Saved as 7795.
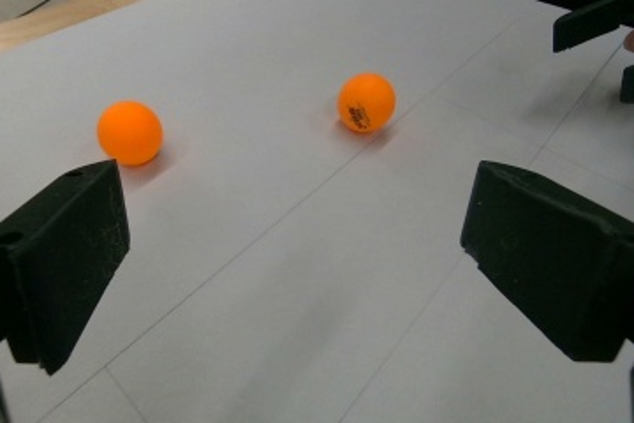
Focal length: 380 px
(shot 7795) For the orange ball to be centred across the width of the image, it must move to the right.
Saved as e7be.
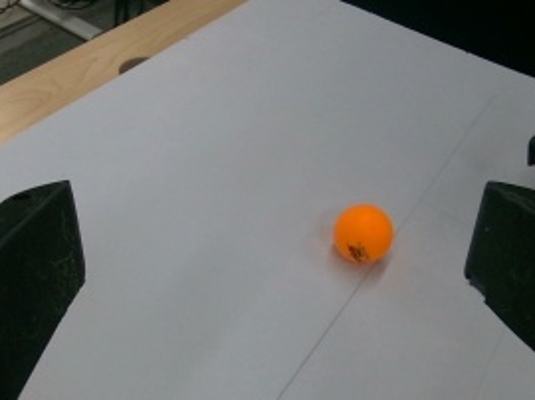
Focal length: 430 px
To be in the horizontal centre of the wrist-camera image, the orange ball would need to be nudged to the left.
